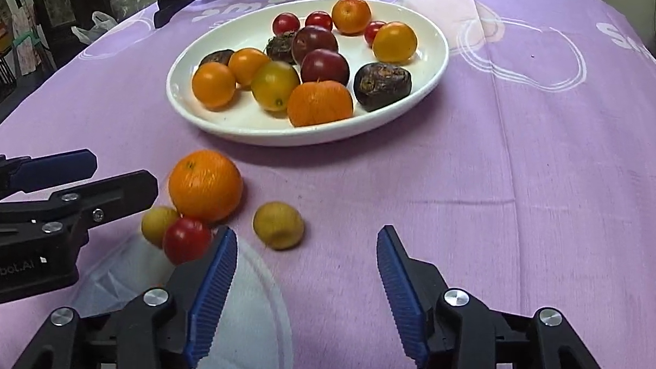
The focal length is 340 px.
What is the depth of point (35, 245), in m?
0.073
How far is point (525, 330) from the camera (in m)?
0.066
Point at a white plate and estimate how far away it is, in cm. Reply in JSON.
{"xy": [244, 113], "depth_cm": 27.0}
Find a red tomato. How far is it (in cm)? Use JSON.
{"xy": [186, 238], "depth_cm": 16.8}
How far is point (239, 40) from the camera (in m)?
0.365
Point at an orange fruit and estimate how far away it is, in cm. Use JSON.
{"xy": [204, 184], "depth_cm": 18.3}
